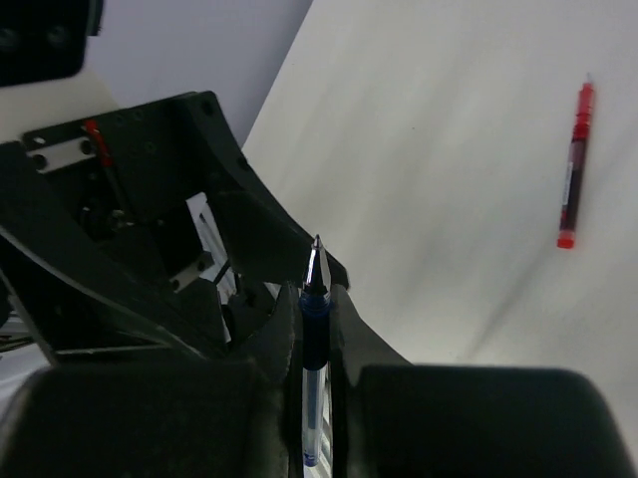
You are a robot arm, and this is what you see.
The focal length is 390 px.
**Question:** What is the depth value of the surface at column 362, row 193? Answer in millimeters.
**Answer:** Around 410 millimeters.

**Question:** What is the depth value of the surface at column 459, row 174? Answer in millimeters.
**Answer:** Around 330 millimeters.

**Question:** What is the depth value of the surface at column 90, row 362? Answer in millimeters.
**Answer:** Around 152 millimeters.

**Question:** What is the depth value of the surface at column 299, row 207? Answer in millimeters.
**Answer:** Around 487 millimeters.

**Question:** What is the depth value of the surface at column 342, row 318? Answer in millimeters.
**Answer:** Around 106 millimeters.

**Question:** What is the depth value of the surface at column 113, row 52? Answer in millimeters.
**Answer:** Around 502 millimeters.

